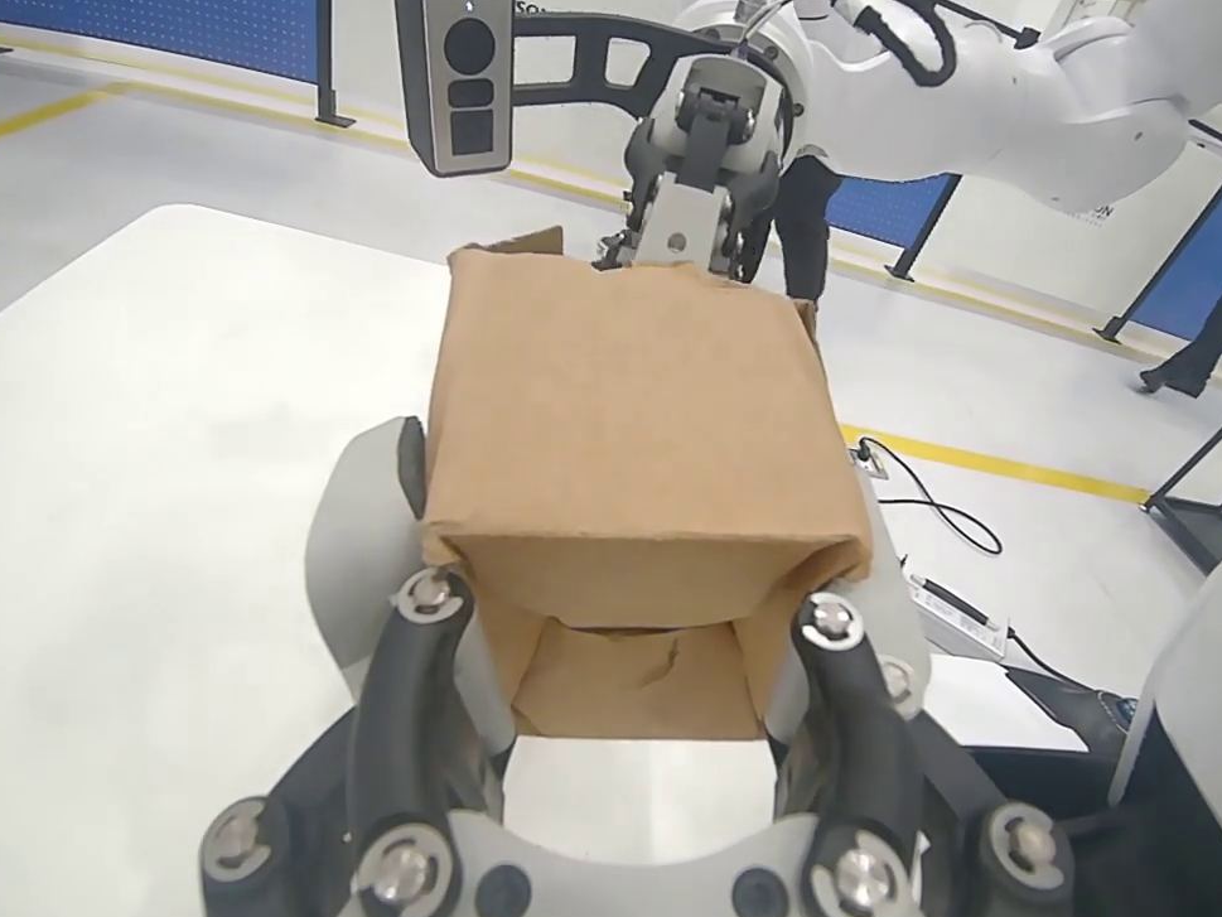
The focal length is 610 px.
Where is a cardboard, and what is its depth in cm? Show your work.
Location: (641, 487)
Endpoints: (428, 478), (862, 497)
Apparent size = √((862 − 428)² + (497 − 478)²) = 434 px
Actual size ≈ 7.2 cm
Distance = focal length × actual size / apparent size = 610 × 7.2 / 434 = 10.1 cm
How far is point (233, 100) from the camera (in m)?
2.559
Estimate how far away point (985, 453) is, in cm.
198.8
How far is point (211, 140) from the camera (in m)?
2.184
